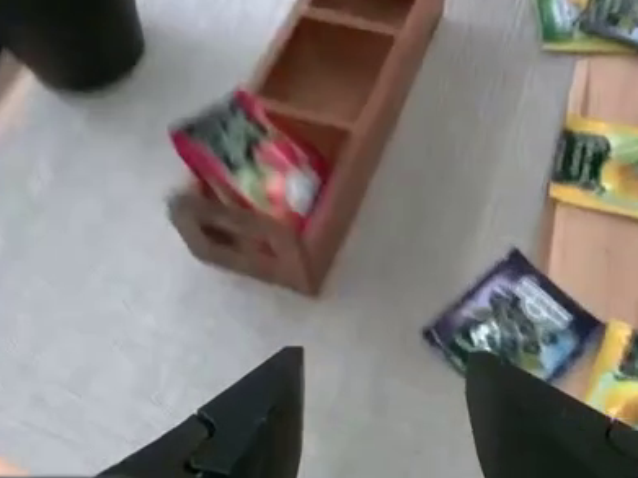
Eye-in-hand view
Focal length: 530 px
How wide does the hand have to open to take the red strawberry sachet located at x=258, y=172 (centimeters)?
7.5 cm.
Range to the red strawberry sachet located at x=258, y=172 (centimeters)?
27.2 cm.
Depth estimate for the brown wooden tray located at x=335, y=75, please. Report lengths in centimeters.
35.4 cm.
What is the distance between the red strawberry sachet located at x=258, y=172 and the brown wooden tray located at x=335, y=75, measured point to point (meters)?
0.122 m.
